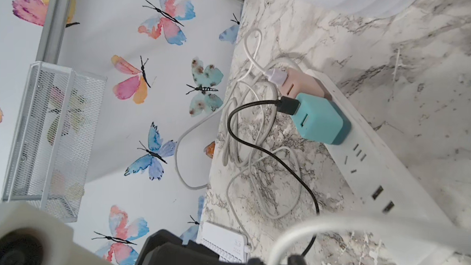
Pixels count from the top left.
If the white power strip swapped spots with whatever lies at the centre of the frame, would the centre item head left or right? right
Which border of the frame, right or left, lies furthest from the white power strip? left
